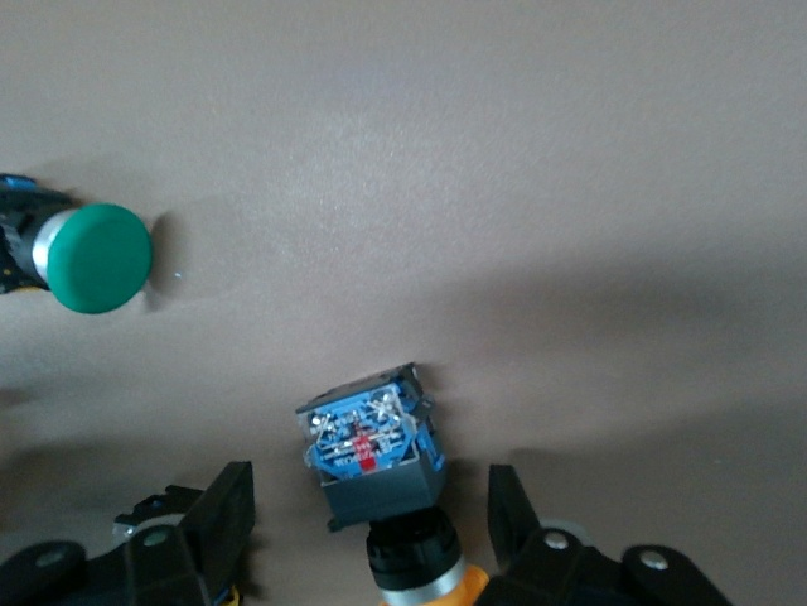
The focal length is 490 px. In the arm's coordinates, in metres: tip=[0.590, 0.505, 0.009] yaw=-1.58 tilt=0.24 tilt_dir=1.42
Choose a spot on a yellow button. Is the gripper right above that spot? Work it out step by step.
Yellow button: pixel (375, 458)
Going straight down, the gripper lands at: (374, 482)
Gap right in the picture ~ 0.006 m
Gap up in the picture ~ 0.016 m
Picture right, in the arm's axes = (cos(yaw), sin(yaw)) = (cos(-1.58), sin(-1.58)) = (-0.009, -1.000)
Picture up, in the arm's axes = (-sin(yaw), cos(yaw)) = (1.000, -0.009)
Move = gap right * picture right + gap up * picture up = 0.006 * (-0.009, -1.000) + 0.016 * (1.000, -0.009) = (0.016, -0.006) m
Goal = tip + move = (0.590, 0.505) + (0.016, -0.006) = (0.606, 0.499) m
Distance to move = sqrt(0.016**2 + (-0.006)**2) = 0.017 m
Lined up (within 0.02 m)? 0.017 < 0.02, so yes
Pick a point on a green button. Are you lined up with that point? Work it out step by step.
Green button: pixel (92, 259)
Going straight down, the gripper lands at: (374, 482)
Gap right in the picture ~ -0.089 m
Gap up in the picture ~ 0.076 m
Picture right, in the arm's axes = (cos(yaw), sin(yaw)) = (cos(-1.58), sin(-1.58)) = (-0.009, -1.000)
Picture up, in the arm's axes = (-sin(yaw), cos(yaw)) = (1.000, -0.009)
Move = gap right * picture right + gap up * picture up = -0.089 * (-0.009, -1.000) + 0.076 * (1.000, -0.009) = (0.077, 0.088) m
Goal = tip + move = (0.590, 0.505) + (0.077, 0.088) = (0.667, 0.593) m
Distance to move = sqrt(0.077**2 + 0.088**2) = 0.117 m
Lined up (within 0.02 m)? 0.117 >= 0.02, so no
